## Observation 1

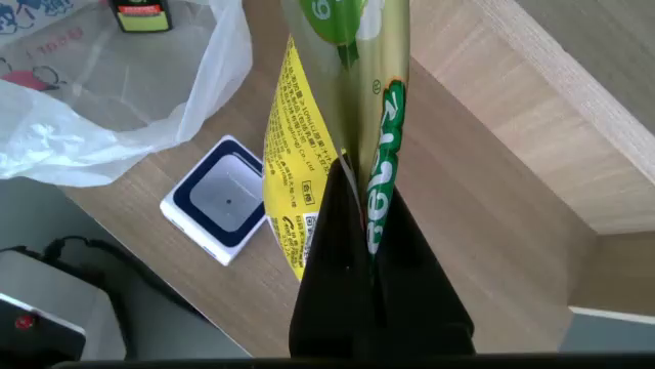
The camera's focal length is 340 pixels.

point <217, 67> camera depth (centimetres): 37.3
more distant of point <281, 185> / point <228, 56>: point <228, 56>
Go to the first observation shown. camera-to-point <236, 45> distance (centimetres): 39.1
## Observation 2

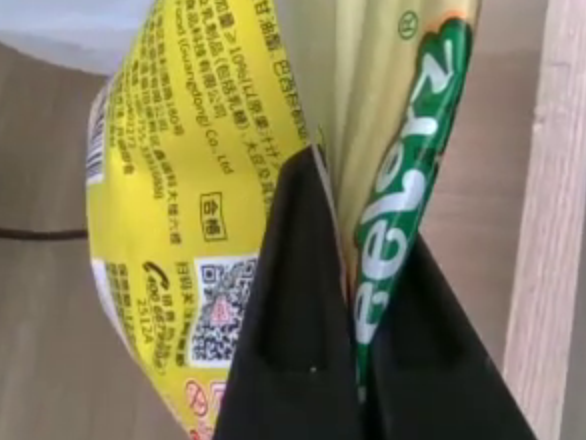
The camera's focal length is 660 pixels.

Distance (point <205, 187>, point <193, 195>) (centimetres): 0.5
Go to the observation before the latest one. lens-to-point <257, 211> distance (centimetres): 37.3
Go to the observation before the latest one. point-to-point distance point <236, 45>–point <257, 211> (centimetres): 19.5
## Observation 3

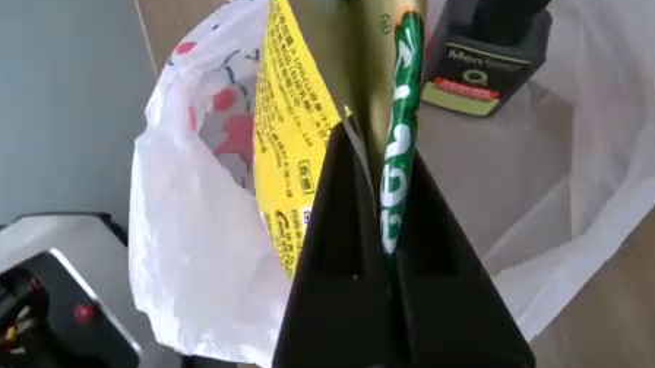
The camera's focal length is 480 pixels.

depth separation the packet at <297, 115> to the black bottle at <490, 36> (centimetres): 13.9
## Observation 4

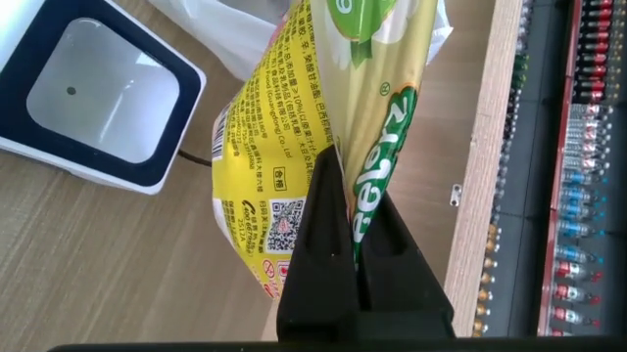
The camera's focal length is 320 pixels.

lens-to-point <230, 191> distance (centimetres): 16.0
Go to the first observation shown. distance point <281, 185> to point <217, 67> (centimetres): 27.7
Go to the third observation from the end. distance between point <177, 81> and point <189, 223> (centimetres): 3.2
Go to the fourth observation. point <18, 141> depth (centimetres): 16.8
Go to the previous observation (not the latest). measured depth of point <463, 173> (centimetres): 34.1
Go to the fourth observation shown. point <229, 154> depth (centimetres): 15.9
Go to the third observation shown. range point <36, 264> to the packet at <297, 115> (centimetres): 94.0
